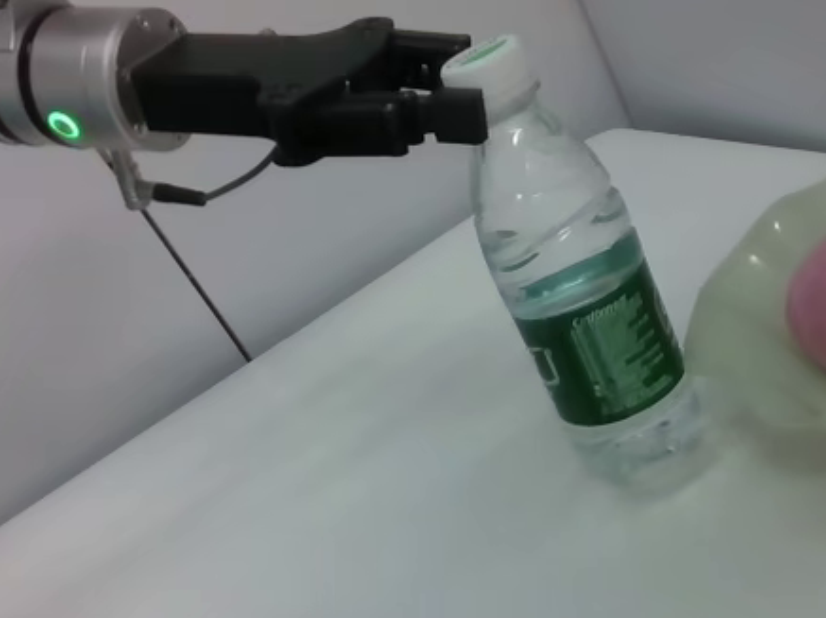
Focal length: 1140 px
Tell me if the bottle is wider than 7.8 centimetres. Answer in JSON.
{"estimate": false}
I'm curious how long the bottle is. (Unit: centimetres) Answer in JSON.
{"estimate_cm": 19.5}
